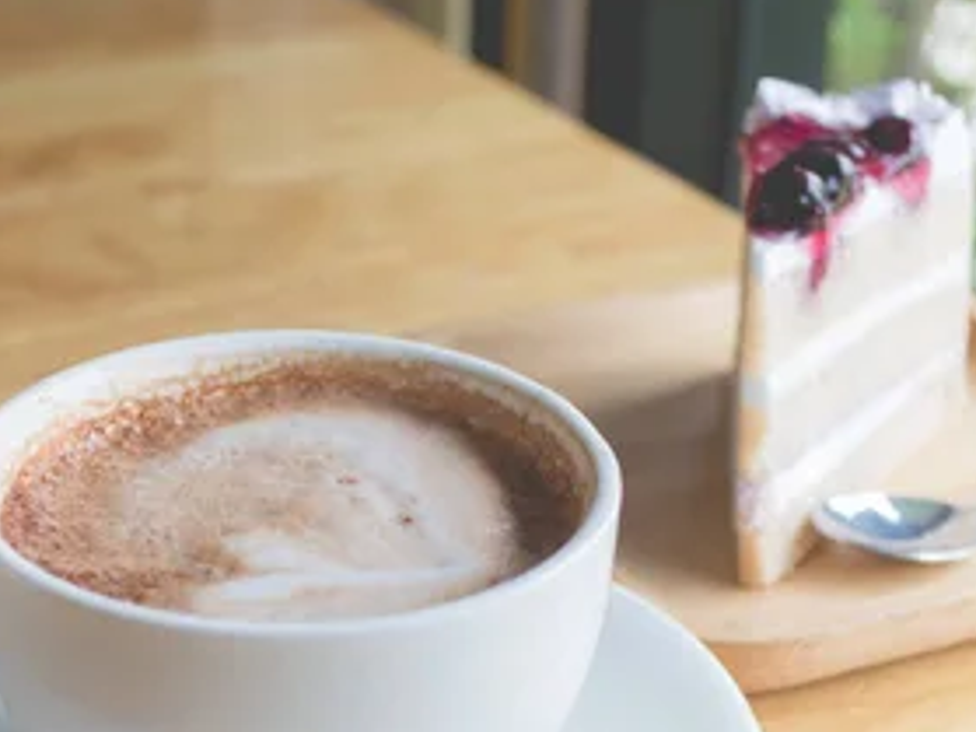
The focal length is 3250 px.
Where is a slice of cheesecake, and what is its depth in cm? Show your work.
Location: (844, 299)
Opposite edges: (778, 579), (883, 85)
Size in the image = √((883 − 778)² + (579 − 85)²) = 505 px
True size ≈ 10.4 cm
Distance from the camera = focal length × true size ÷ size in the image = 3250 × 10.4 ÷ 505 = 66.9 cm
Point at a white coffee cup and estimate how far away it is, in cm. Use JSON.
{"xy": [285, 691], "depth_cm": 49.1}
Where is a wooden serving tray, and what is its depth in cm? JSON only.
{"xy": [967, 460], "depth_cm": 69.3}
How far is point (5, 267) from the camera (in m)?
0.78
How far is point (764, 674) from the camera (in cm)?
60.6
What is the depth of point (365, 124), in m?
0.89
